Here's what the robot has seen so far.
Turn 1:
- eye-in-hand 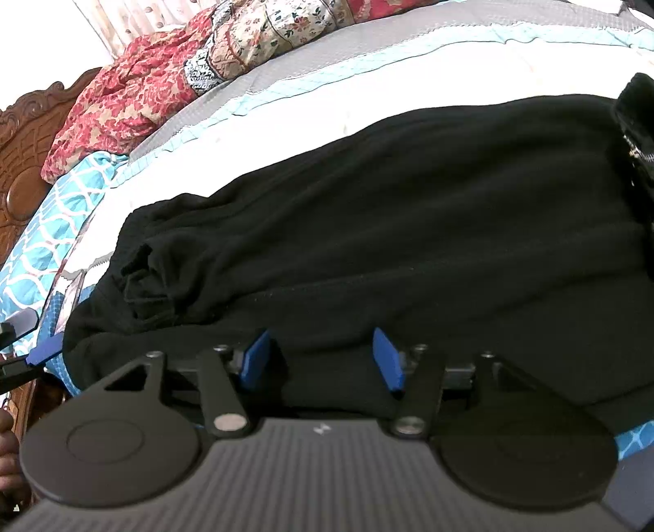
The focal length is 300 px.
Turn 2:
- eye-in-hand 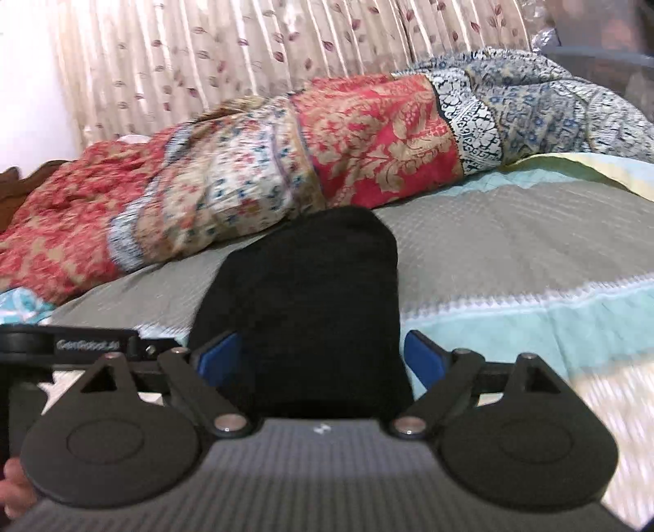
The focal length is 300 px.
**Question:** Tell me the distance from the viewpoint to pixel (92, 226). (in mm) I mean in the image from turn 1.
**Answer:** 474mm

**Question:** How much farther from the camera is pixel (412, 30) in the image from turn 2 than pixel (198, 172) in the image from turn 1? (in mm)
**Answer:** 462mm

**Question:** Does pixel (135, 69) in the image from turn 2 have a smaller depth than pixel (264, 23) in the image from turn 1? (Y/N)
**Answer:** N

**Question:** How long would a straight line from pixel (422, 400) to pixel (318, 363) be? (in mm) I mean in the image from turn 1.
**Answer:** 69mm

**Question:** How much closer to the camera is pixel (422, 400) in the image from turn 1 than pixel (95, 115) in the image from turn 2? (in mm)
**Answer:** 786mm

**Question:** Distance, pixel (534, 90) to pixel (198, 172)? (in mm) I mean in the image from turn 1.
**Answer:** 390mm

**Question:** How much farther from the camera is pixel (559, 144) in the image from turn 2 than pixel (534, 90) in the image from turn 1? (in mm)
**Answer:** 183mm

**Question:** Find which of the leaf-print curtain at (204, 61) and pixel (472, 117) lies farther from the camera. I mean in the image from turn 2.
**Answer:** The leaf-print curtain at (204, 61)

